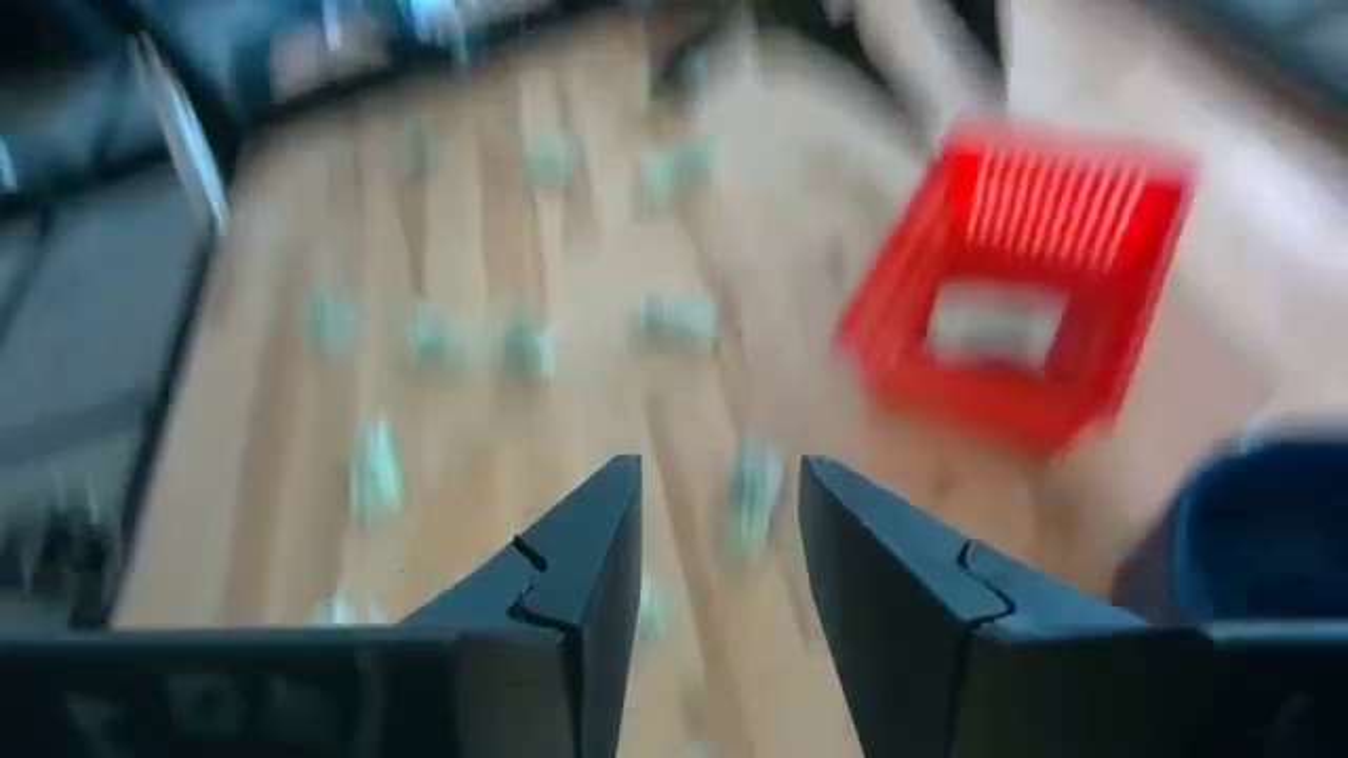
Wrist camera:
**Give me the width of the red basket at pixel <1041, 222>, please.**
11.3 cm.

